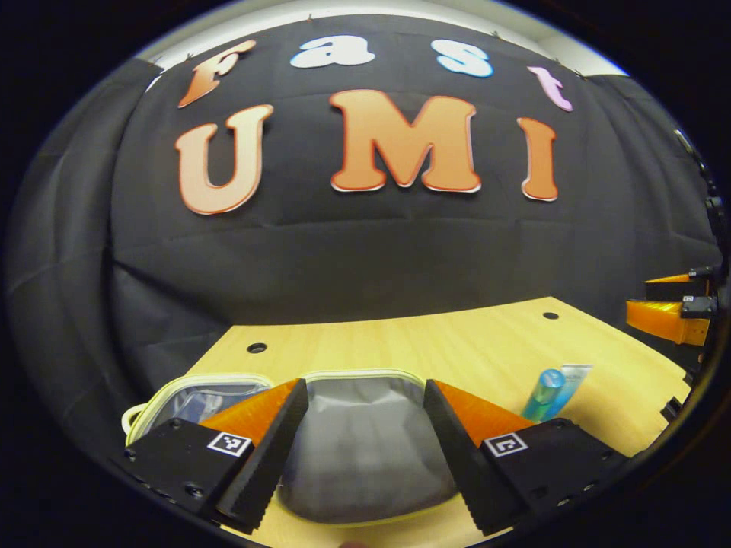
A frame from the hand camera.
### Calculate the distance from the blue bottle at x=541, y=392 to the spot at x=228, y=288. Roughly is fine.
about 787 millimeters

### what's the real distance the case at x=360, y=449 to the table at x=429, y=342
Roughly is fine.
about 379 millimeters

### How far back from the lens is the spot at x=228, y=288? Roughly is fine.
about 663 millimeters

### Which of the table at x=429, y=342 and the case at x=360, y=449 is the camera farther from?
the table

### the depth at the blue bottle at x=541, y=392? Roughly is fine.
about 200 millimeters

### Estimate the distance between the camera and the spot at x=541, y=282. Roughly is fine.
about 703 millimeters

### What is the distance between the spot at x=416, y=411 and the spot at x=477, y=118, measured point to point? Roughly is fine.
about 799 millimeters

